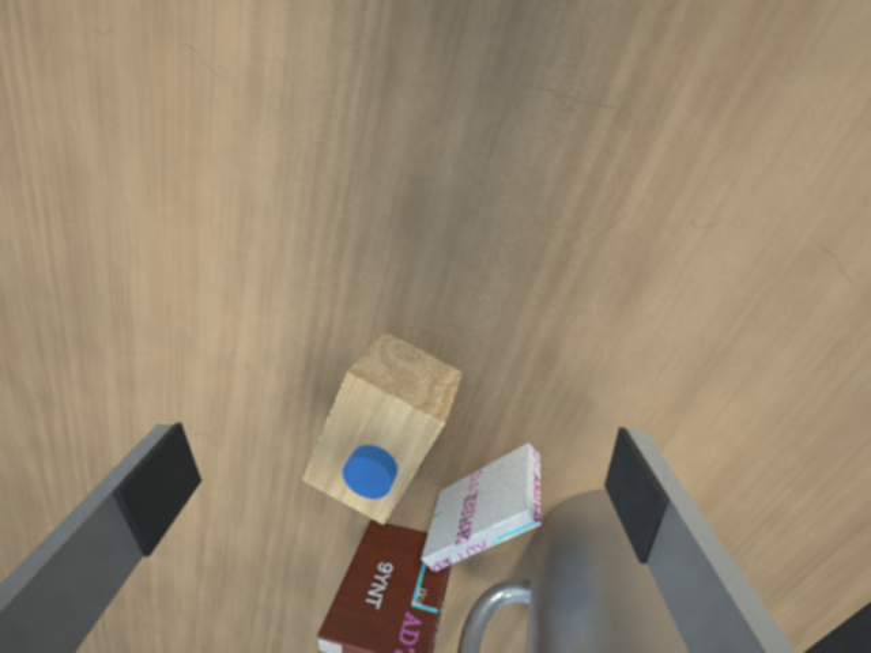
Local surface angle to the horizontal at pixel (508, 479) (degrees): 90
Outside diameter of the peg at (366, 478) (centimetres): 2.1
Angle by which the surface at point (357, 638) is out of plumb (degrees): 1
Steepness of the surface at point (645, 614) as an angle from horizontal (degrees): 87
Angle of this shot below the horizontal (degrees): 64
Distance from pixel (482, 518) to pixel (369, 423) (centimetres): 6.4
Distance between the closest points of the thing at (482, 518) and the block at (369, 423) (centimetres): 2.3
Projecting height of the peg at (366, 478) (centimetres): 0.8
